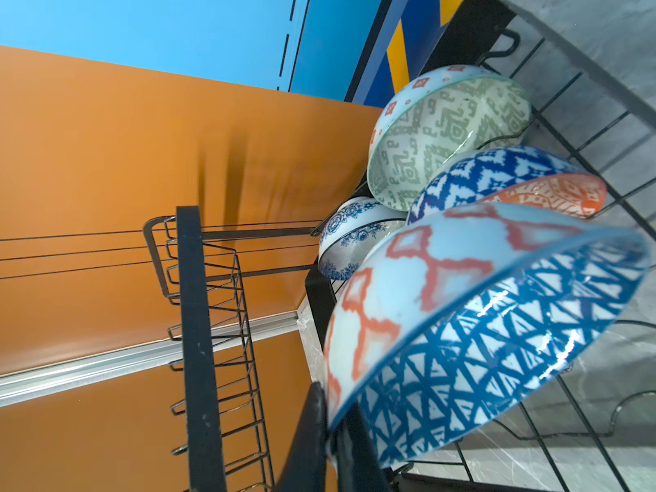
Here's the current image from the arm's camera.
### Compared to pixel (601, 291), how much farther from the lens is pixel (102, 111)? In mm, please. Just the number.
128

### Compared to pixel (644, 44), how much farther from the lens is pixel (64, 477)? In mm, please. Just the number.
366

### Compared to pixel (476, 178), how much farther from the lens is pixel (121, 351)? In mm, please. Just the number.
475

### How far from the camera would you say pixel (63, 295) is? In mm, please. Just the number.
413

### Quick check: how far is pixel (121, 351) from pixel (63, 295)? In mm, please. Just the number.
259

